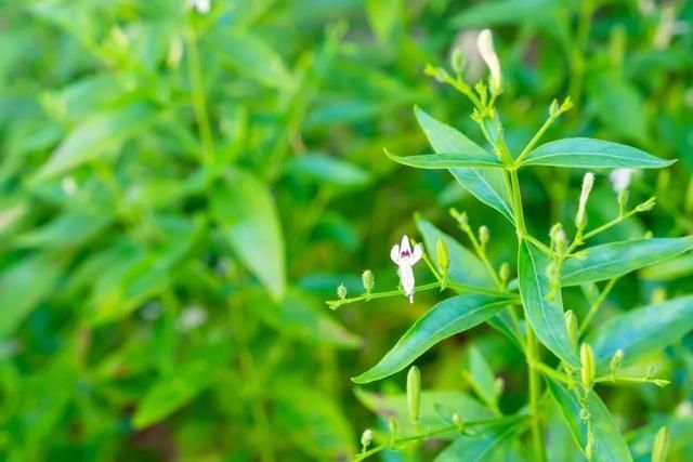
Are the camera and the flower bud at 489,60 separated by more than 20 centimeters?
Yep.
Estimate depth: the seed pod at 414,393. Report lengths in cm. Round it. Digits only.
42
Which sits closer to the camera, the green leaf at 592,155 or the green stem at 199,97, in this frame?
green leaf
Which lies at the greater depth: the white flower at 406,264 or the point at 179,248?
point at 179,248
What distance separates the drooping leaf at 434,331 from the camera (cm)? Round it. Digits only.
40
